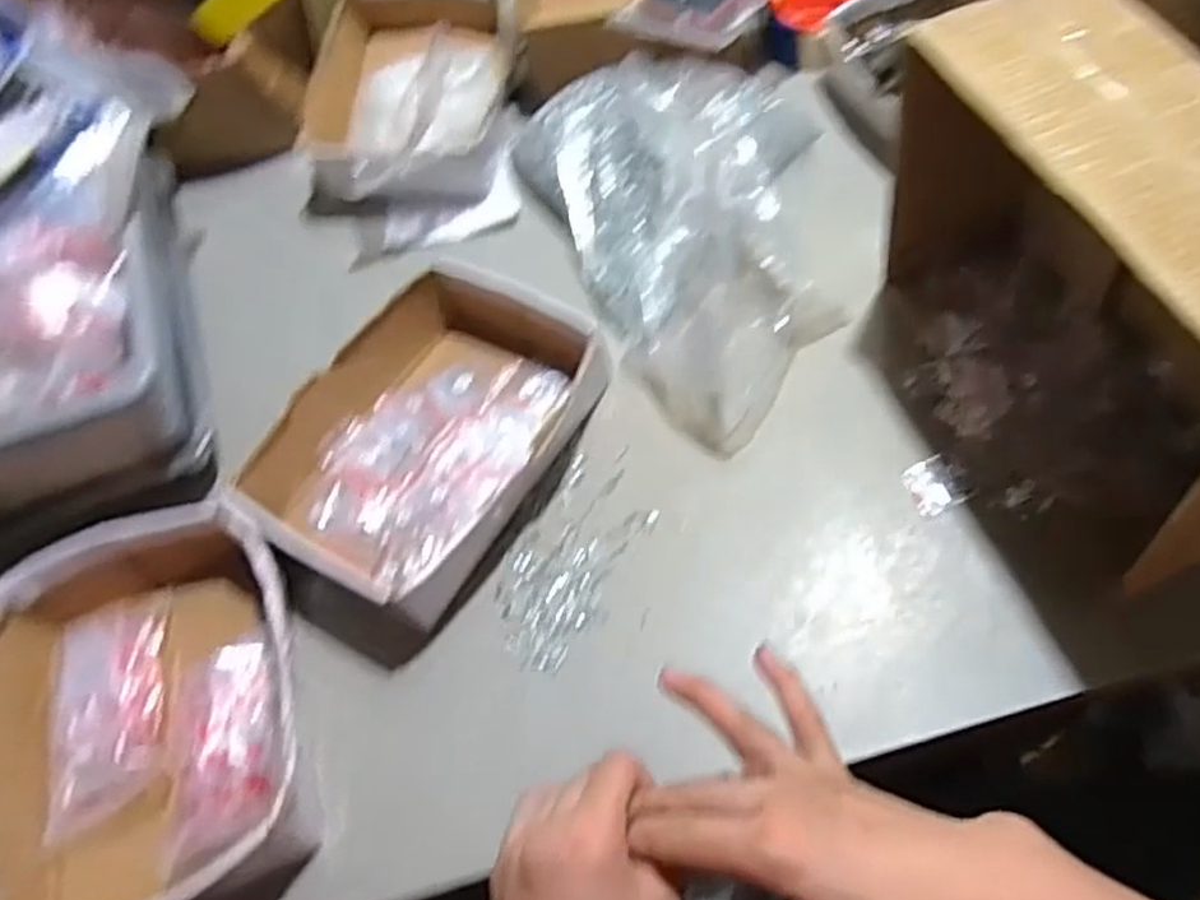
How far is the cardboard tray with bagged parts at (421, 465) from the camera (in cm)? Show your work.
Opposite edges: (539, 299), (303, 619)
Real span ~ 29.1 cm
Span in pixels = sqrt((539 - 303)**2 + (619 - 299)**2) = 398 px
Focal length ~ 870 px
Distance from the camera = focal length * real span / span in pixels = 870 * 29.1 / 398 = 63.6 cm
